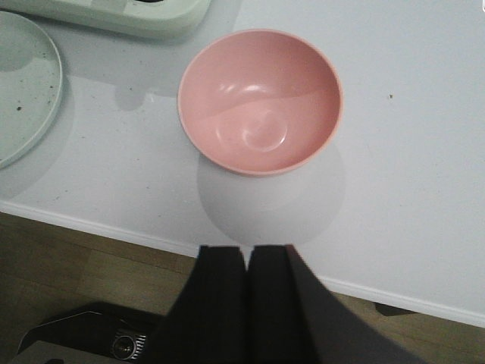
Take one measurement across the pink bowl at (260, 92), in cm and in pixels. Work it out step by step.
Actual size ≈ 13.3 cm
Edges: (178, 102), (341, 102)
Apparent size = 341 - 178 = 163 px
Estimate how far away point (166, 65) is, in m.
0.385
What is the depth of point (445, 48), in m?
0.385
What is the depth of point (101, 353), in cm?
90.8
